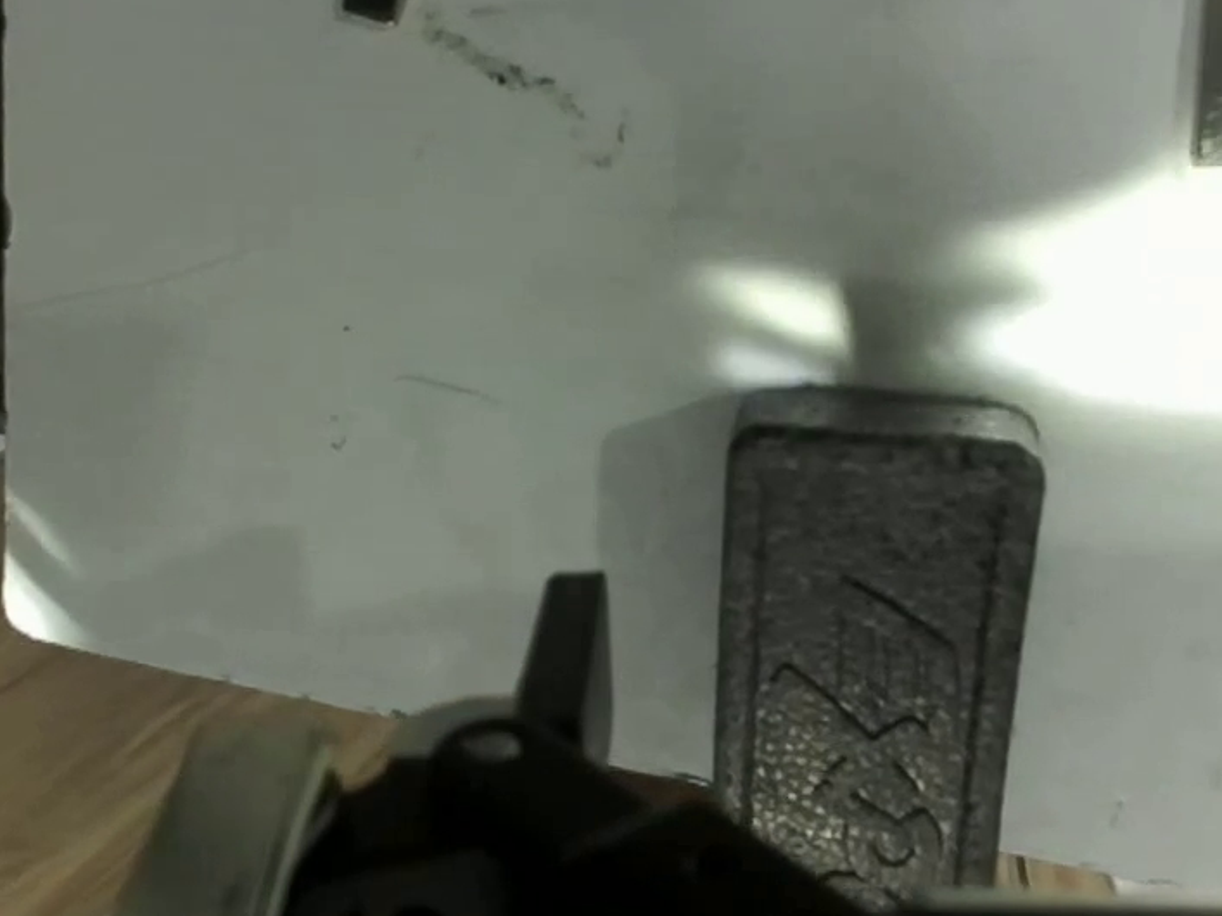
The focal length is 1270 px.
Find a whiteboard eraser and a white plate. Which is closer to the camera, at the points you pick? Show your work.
Whiteboard eraser: pixel (880, 552), depth ≈ 20.3 cm
White plate: pixel (353, 382), depth ≈ 24.0 cm
Comparison: 20.3 < 24.0
Answer: whiteboard eraser
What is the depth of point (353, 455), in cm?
24.3
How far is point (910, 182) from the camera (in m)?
0.21
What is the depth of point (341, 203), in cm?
23.2
